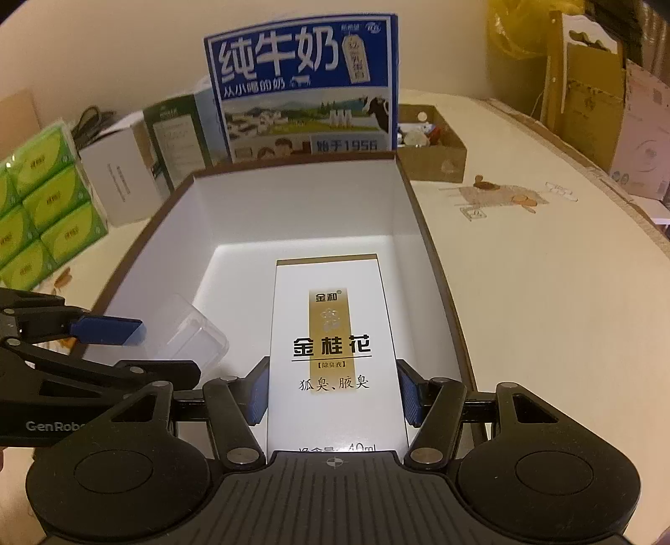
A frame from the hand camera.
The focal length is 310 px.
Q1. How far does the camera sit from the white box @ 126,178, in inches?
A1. 17 in

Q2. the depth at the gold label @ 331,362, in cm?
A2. 12 cm

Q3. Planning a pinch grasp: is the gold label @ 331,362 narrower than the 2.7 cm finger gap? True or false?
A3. true

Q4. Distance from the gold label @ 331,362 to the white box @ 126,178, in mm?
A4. 535 mm

